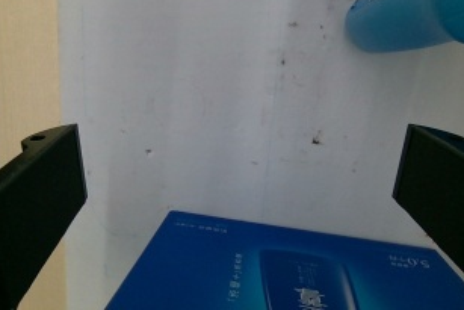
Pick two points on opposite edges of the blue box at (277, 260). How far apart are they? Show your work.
Real span ≈ 25.2 cm
Opposite edges: (138, 260), (443, 260)
Apparent span = 443 − 138 = 305 px
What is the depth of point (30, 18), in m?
0.330
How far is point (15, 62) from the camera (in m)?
0.341
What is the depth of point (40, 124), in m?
0.348
